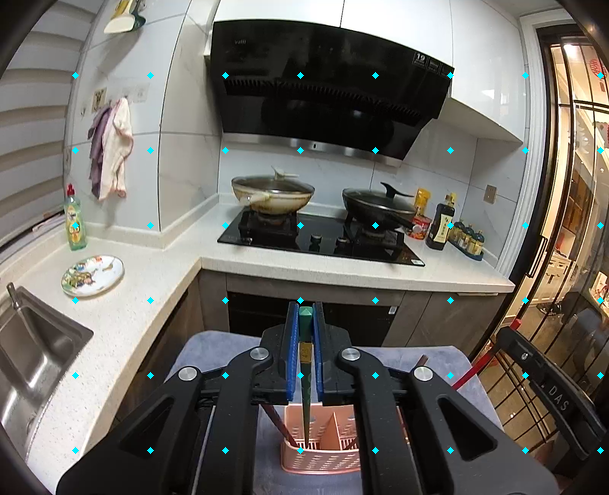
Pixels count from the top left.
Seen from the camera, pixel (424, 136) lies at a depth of 105.7 centimetres.
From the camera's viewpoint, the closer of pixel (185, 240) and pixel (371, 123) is pixel (185, 240).
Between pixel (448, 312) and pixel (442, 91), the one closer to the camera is pixel (442, 91).
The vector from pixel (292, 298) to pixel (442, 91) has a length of 94.1 centimetres.
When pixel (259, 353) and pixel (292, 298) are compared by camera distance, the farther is pixel (292, 298).
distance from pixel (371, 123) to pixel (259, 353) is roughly 105.8 centimetres
